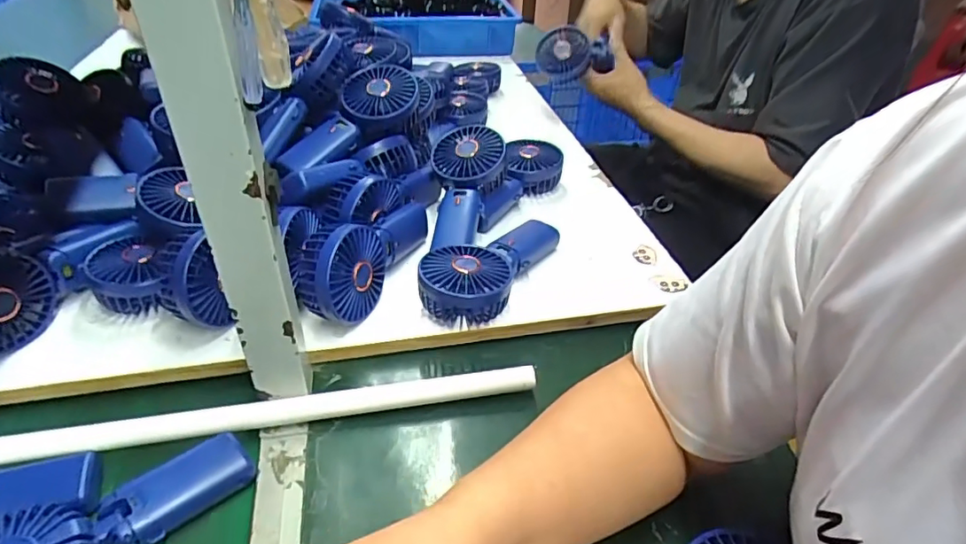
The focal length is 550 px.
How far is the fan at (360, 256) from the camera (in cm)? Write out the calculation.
Edges: (413, 203), (325, 319)
Actual size ≈ 14.3 cm
Apparent size = √((413 − 325)² + (319 − 203)²) = 146 px
Distance from the camera = focal length × actual size ÷ apparent size = 550 × 14.3 ÷ 146 = 53.9 cm
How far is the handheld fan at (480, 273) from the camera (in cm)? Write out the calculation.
Edges: (417, 283), (559, 239)
Actual size ≈ 15.3 cm
Apparent size = √((559 − 417)² + (283 − 239)²) = 149 px
Distance from the camera = focal length × actual size ÷ apparent size = 550 × 15.3 ÷ 149 = 56.5 cm
